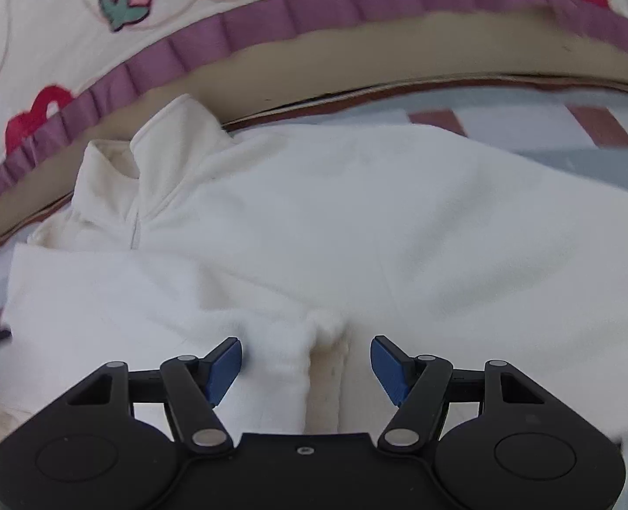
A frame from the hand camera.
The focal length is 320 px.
In terms of depth, which comes first from the camera: point x=237, y=123 or point x=419, y=297?
(A) point x=419, y=297
(B) point x=237, y=123
A
Q: distance between point x=505, y=243 and point x=419, y=297?
(A) 27.0 cm
(B) 6.4 cm
(C) 13.1 cm
B
What is the depth value of point x=524, y=392?
(A) 3.2 cm
(B) 1.5 cm
(C) 6.8 cm
C
How much farther from the camera is point x=134, y=192 than point x=505, y=243?
(A) 12.4 cm
(B) 3.7 cm
(C) 6.7 cm
A
Which one is less deep in the scene, point x=160, y=189 or point x=361, y=387?
(A) point x=361, y=387
(B) point x=160, y=189
A
Measure the straight-line distance from point x=134, y=192 to point x=361, y=387.
(A) 28.3 cm
(B) 18.3 cm
(C) 43.6 cm
A
